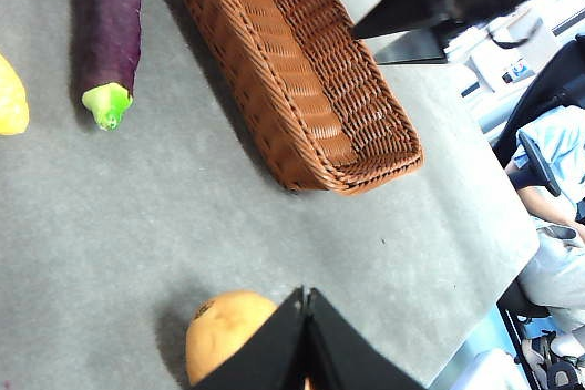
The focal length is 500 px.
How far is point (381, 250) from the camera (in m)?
0.484
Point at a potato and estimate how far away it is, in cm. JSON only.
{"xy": [225, 337], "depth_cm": 24.9}
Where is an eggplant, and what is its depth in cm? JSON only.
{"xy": [110, 20], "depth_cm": 31.5}
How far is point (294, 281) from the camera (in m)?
0.374
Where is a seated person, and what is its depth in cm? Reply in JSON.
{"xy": [580, 182], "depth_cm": 165.8}
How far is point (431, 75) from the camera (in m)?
0.845
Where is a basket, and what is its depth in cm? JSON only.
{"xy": [297, 60], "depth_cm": 52.6}
